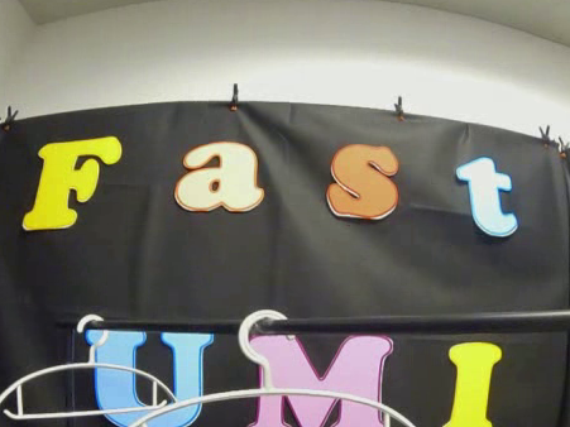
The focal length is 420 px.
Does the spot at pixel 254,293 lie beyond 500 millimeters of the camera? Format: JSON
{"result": true}

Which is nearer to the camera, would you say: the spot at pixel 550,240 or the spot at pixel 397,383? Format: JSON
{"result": "spot at pixel 397,383"}

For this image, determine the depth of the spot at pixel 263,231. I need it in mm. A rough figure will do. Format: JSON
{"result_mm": 1067}

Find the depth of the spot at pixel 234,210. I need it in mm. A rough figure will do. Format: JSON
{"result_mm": 1091}

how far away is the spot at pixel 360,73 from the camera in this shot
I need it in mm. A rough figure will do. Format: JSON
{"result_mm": 1541}

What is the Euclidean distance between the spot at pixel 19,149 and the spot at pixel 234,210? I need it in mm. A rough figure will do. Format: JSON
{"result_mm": 799}

